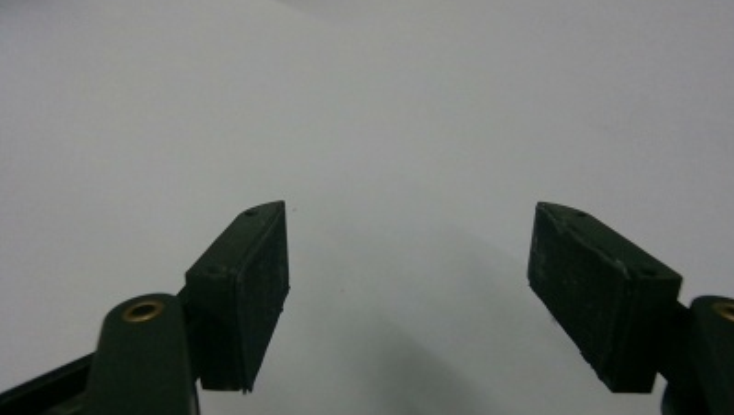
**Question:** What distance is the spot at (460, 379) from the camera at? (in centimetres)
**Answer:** About 12.9 cm

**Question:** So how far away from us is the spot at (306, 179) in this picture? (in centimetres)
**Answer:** About 17.9 cm

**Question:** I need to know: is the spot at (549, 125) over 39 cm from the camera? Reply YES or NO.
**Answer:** NO

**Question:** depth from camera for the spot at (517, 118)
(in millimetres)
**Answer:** About 202 mm

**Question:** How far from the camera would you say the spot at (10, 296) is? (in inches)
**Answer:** About 5.7 in

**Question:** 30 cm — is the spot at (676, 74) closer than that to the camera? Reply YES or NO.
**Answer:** YES

